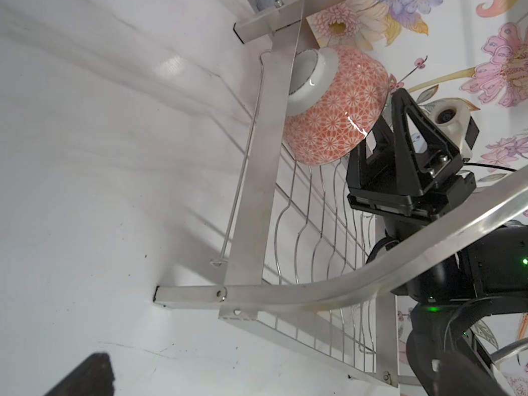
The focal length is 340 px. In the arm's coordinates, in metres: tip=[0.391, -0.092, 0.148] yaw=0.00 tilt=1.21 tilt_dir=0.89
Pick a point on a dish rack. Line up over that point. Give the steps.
Dish rack: pixel (302, 293)
Spot straight below the gripper: (29, 348)
Offset right in the picture: about 0.071 m
Offset up in the picture: about 0.023 m
Picture right, in the arm's axes = (cos(yaw), sin(yaw)) = (cos(0.00), sin(0.00)) = (1.000, 0.000)
Picture up, in the arm's axes = (-sin(yaw), cos(yaw)) = (0.000, 1.000)
Move = offset right * picture right + offset up * picture up = 0.071 * (1.000, 0.000) + 0.023 * (0.000, 1.000) = (0.071, 0.023) m
Target = tip + move = (0.391, -0.092) + (0.071, 0.023) = (0.462, -0.069) m
Distance to move = sqrt(0.071^2 + 0.023^2) = 0.075 m
Lined up already (within 0.02 m)? 0.075 >= 0.02, so no
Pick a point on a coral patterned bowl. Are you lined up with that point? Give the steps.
Coral patterned bowl: pixel (339, 81)
Spot straight below the gripper: (29, 348)
Offset right in the picture: about 0.140 m
Offset up in the picture: about 0.183 m
Picture right, in the arm's axes = (cos(yaw), sin(yaw)) = (cos(0.00), sin(0.00)) = (1.000, 0.000)
Picture up, in the arm's axes = (-sin(yaw), cos(yaw)) = (0.000, 1.000)
Move = offset right * picture right + offset up * picture up = 0.140 * (1.000, 0.000) + 0.183 * (0.000, 1.000) = (0.140, 0.183) m
Target = tip + move = (0.391, -0.092) + (0.140, 0.183) = (0.531, 0.091) m
Distance to move = sqrt(0.140^2 + 0.183^2) = 0.230 m
Lined up (within 0.02 m)? 0.230 >= 0.02, so no
